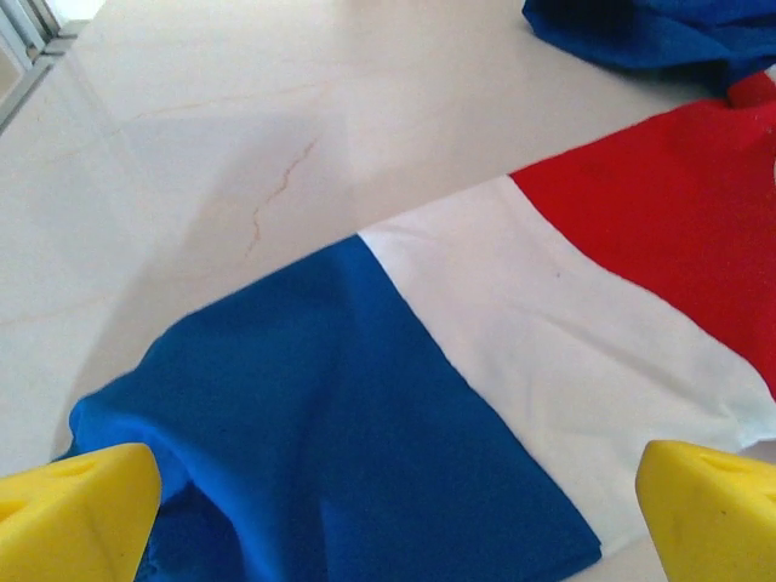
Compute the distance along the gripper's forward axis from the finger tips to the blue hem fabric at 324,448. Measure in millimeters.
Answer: 57 mm along the approach axis.
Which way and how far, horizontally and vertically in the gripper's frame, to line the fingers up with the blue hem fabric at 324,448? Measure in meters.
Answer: It's 0.025 m left and 0.050 m down.
